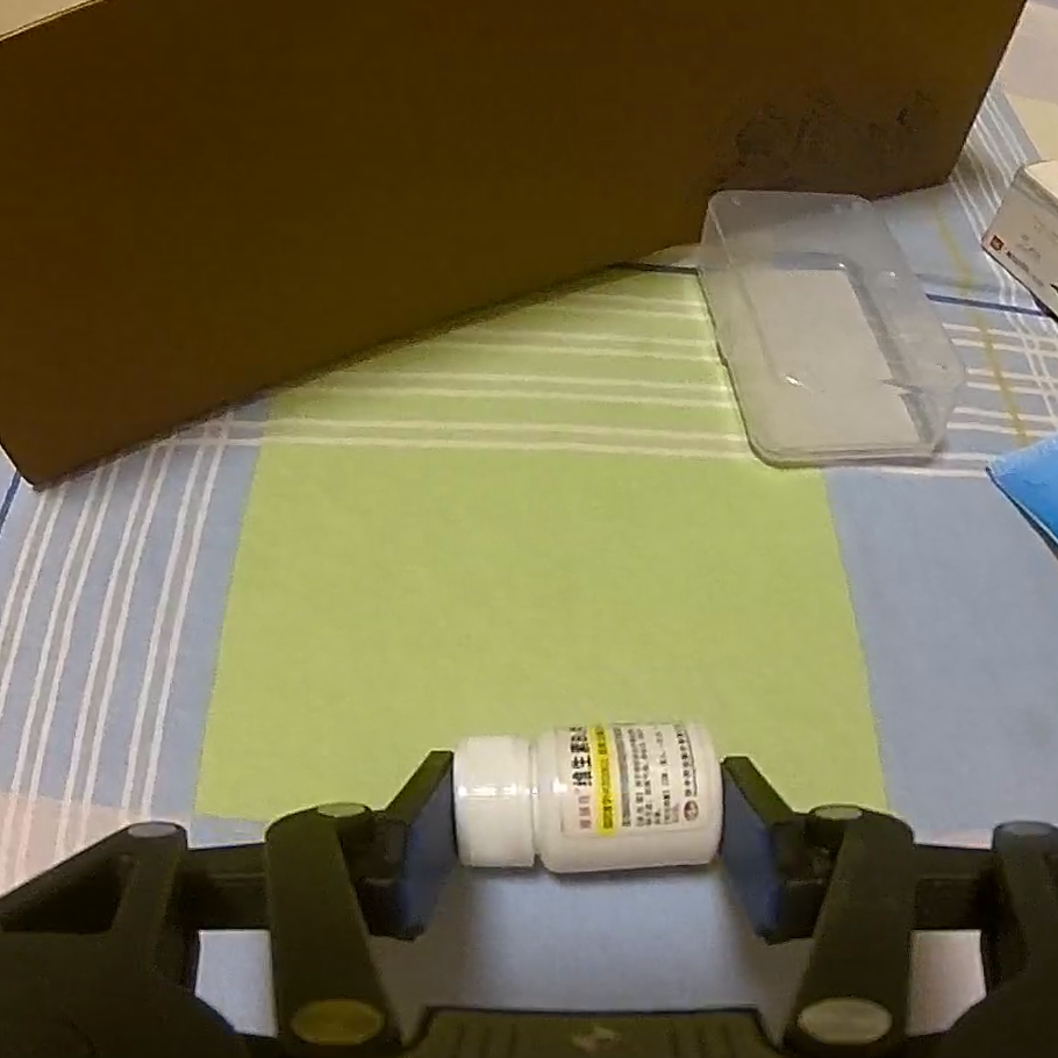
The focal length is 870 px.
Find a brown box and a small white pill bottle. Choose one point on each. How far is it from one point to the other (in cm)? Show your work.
Brown box: at (173, 143), depth: about 14.5 cm
Small white pill bottle: at (587, 793), depth: about 14.2 cm
Gap across the image: about 14.8 cm
Depth gap = 14.5 - 14.2 = 0.3 cm
Straight-line distance = sqrt(gap across the image^2 + depth gap^2) = sqrt(14.8^2 + 0.3^2) = 14.8 cm
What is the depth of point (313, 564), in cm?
19.6
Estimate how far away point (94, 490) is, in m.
0.200
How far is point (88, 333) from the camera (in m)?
0.169
